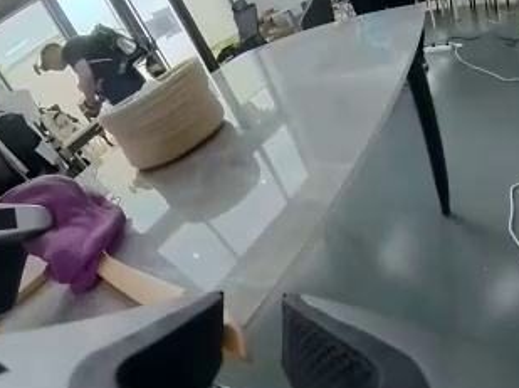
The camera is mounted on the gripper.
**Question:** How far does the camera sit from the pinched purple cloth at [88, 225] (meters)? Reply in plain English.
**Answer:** The range from the camera to the pinched purple cloth at [88, 225] is 0.214 m.

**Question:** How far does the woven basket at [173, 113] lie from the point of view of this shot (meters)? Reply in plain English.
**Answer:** The woven basket at [173, 113] has a depth from the camera of 0.274 m.

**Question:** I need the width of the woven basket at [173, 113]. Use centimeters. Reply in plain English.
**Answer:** The span of the woven basket at [173, 113] from edge to edge is 8.7 cm.

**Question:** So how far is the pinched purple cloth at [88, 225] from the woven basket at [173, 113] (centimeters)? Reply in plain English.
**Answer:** Going straight from the pinched purple cloth at [88, 225] to the woven basket at [173, 113] covers 14.8 cm.

